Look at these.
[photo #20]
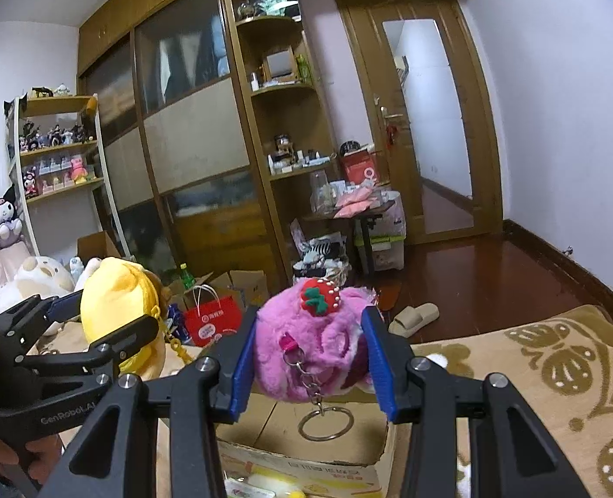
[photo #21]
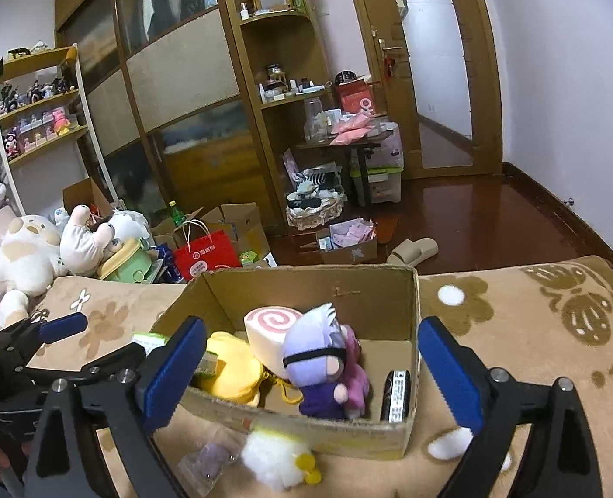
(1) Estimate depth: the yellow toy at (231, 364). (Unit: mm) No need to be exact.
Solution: 260
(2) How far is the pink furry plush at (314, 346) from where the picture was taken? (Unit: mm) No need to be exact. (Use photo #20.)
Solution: 90
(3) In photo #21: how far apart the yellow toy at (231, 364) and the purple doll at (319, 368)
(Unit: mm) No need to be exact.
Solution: 123
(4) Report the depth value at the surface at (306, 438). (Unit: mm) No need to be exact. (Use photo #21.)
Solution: 166
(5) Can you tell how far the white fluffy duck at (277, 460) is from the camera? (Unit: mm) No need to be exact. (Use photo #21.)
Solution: 163
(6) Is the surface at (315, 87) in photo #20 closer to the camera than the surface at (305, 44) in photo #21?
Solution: no
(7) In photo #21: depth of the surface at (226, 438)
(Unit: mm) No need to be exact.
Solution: 223
